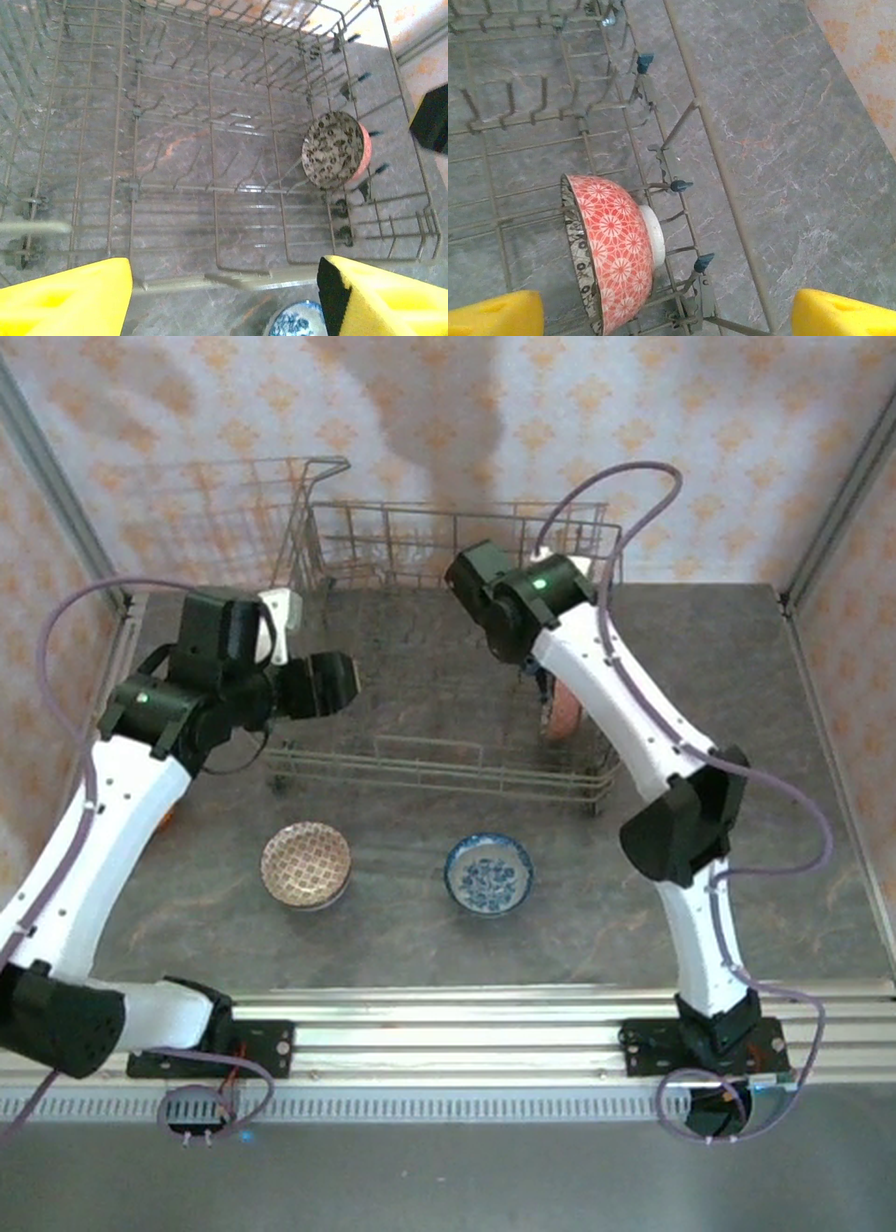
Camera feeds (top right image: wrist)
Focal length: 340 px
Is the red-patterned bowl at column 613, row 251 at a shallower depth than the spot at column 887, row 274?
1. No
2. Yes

2. Yes

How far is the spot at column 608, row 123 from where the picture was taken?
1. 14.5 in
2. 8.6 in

1. 14.5 in

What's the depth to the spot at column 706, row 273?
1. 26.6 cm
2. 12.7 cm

1. 26.6 cm

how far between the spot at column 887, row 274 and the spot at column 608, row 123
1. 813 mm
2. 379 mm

2. 379 mm

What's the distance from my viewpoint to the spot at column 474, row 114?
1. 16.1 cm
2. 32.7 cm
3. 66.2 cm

2. 32.7 cm

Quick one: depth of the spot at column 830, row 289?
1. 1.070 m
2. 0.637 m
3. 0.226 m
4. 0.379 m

4. 0.379 m

